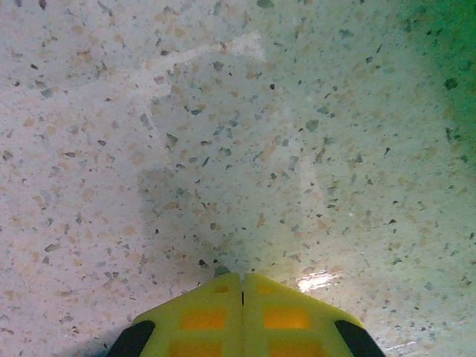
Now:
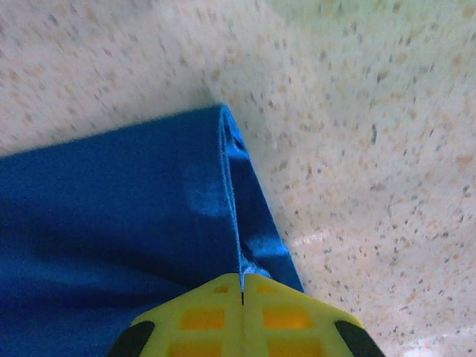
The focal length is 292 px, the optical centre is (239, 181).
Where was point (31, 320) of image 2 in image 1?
out of view
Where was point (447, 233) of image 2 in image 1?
out of view
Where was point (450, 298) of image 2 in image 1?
out of view
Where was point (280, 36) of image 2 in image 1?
out of view
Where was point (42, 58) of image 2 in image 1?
out of view
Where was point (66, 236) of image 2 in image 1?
out of view
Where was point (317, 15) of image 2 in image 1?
out of view
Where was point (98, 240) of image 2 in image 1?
out of view
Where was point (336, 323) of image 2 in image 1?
on the gripper
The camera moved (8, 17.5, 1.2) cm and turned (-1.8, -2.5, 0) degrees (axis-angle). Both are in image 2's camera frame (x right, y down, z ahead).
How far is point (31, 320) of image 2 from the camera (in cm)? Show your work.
Same point in image 1: out of view, so can't triangulate
Depth ≈ 14.0 cm
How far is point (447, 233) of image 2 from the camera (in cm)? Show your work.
Same point in image 1: out of view, so can't triangulate
Depth ≈ 14.3 cm
